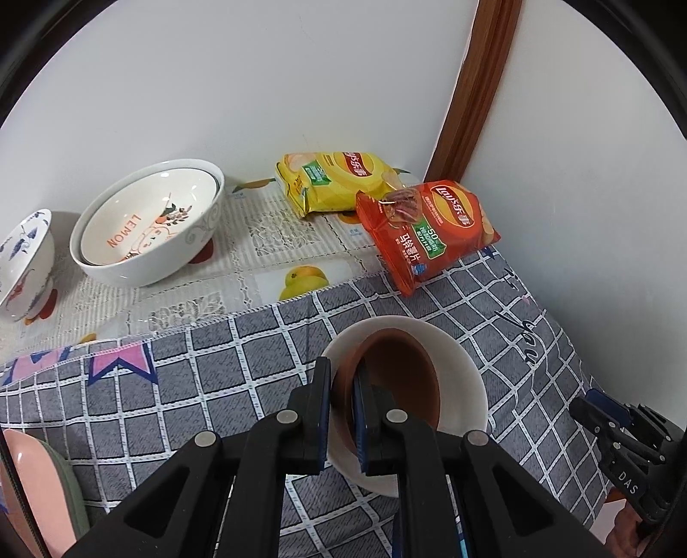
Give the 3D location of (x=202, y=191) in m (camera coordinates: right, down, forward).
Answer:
(-0.164, -0.129, 0.268)

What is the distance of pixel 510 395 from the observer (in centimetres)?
19.8

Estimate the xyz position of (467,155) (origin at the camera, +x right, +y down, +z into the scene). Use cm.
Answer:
(26.5, -29.6, 44.1)

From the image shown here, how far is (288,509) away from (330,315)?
0.554 ft

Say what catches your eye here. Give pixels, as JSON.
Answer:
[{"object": "blue-patterned bowl", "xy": [26, 261]}]

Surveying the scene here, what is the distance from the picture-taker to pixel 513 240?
428 mm

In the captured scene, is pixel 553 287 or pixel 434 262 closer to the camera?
pixel 434 262

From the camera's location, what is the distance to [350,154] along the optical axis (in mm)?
336

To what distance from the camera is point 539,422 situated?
0.647ft

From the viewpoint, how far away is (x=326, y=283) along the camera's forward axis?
0.851 ft

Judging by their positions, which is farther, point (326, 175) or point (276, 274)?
point (326, 175)

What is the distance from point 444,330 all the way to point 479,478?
212 mm

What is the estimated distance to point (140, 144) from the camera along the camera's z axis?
0.229m

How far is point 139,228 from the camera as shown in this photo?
25.7 centimetres

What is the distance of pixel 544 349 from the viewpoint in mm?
236

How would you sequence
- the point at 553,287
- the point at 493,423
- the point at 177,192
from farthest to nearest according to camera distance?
the point at 553,287, the point at 177,192, the point at 493,423

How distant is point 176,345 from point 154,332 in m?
0.028

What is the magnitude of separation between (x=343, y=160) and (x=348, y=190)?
0.194 ft
